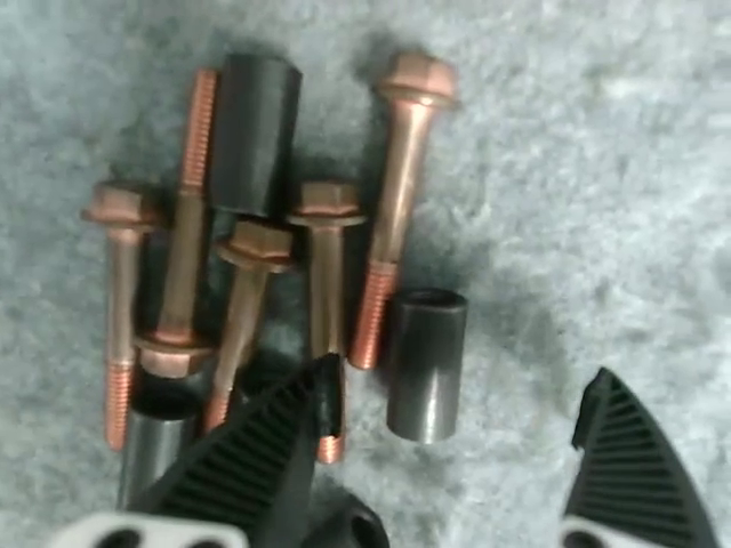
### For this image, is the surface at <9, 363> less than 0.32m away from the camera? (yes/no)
Yes

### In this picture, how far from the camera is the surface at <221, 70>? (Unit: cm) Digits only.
12.6

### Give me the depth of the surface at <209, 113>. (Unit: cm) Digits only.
12.2

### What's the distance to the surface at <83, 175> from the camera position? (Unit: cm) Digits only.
13.5

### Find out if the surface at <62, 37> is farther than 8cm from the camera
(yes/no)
Yes

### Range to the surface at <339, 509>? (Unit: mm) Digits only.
145

